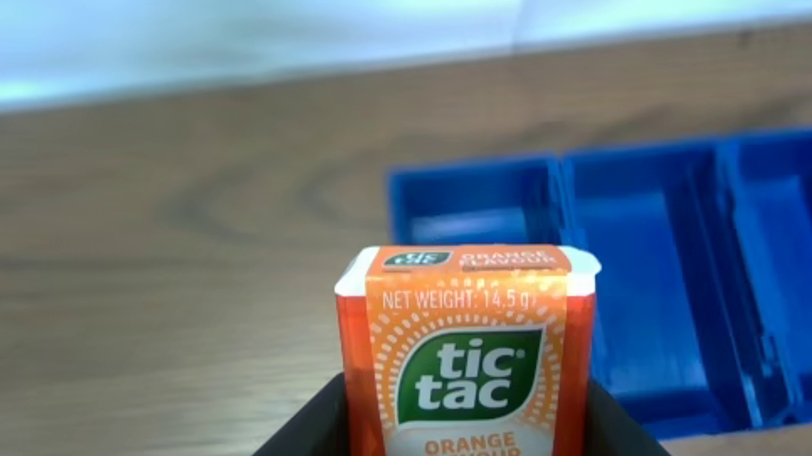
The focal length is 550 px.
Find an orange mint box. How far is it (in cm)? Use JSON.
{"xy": [464, 317], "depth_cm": 7.4}
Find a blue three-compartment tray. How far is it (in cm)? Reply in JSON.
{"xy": [775, 323], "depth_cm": 28.5}
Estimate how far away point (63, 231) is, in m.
0.378
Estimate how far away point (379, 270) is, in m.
0.076
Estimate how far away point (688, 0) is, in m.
0.393
